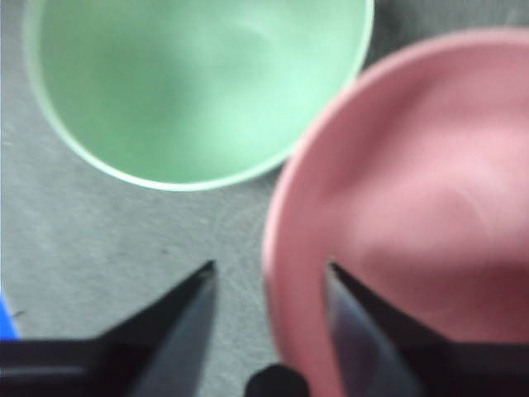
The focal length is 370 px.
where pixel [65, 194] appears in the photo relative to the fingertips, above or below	above
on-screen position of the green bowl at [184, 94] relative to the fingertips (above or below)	above
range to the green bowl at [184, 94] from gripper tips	13.8 cm
